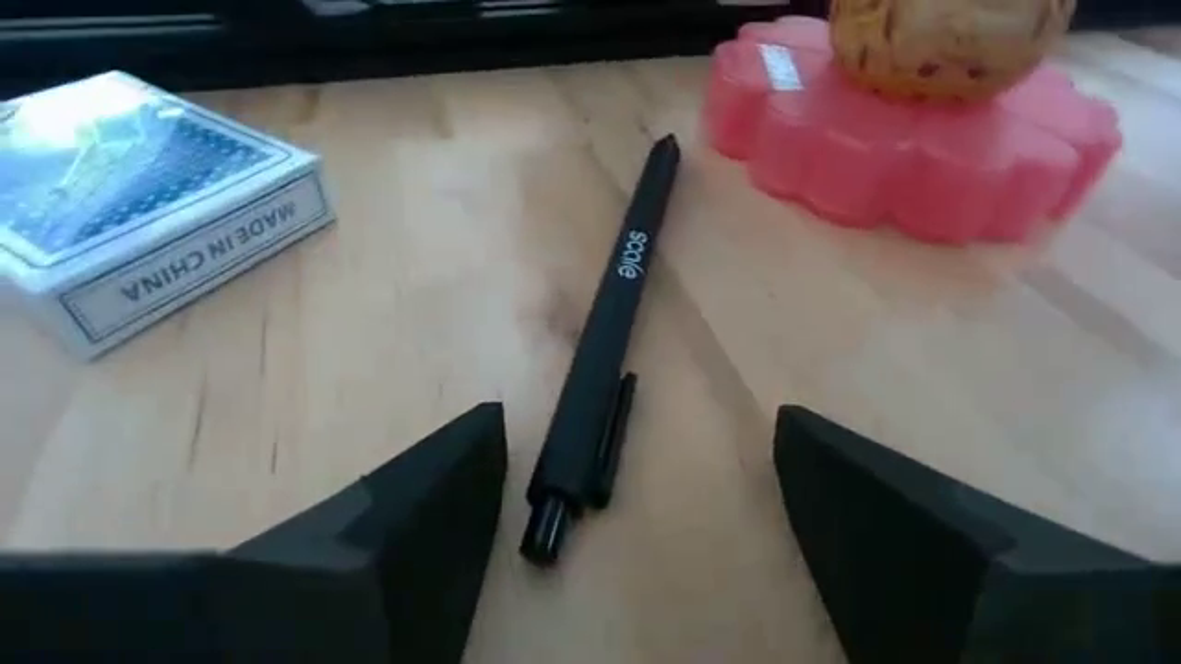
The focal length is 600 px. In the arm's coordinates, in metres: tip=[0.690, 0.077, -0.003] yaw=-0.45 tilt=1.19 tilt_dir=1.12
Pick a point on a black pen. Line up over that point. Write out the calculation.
Black pen: pixel (619, 303)
Where the gripper would land: (644, 431)
Gap right in the picture ≈ -0.004 m
Gap up in the picture ≈ 0.029 m
Picture right, in the arm's axes = (cos(yaw), sin(yaw)) = (cos(-0.45), sin(-0.45)) = (0.900, -0.435)
Picture up, in the arm's axes = (-sin(yaw), cos(yaw)) = (0.435, 0.900)
Move = gap right × picture right + gap up × picture up = -0.004 × (0.900, -0.435) + 0.029 × (0.435, 0.900) = (0.009, 0.028) m
Goal = tip + move = (0.690, 0.077) + (0.009, 0.028) = (0.699, 0.105) m
Length of the move = √(0.009² + 0.028²) = 0.029 m
Lined up to begin with (within 0.02 m)? 0.029 ≥ 0.02, so no
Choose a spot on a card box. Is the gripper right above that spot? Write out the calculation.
Card box: pixel (141, 233)
Where the gripper would land: (644, 431)
Gap right in the picture ≈ -0.103 m
Gap up in the picture ≈ 0.035 m
Picture right, in the arm's axes = (cos(yaw), sin(yaw)) = (cos(-0.45), sin(-0.45)) = (0.900, -0.435)
Picture up, in the arm's axes = (-sin(yaw), cos(yaw)) = (0.435, 0.900)
Move = gap right × picture right + gap up × picture up = -0.103 × (0.900, -0.435) + 0.035 × (0.435, 0.900) = (-0.077, 0.076) m
Goal = tip + move = (0.690, 0.077) + (-0.077, 0.076) = (0.613, 0.153) m
Length of the move = √((-0.077)² + 0.076²) = 0.108 m
Lined up (within 0.02 m)? 0.108 ≥ 0.02, so no
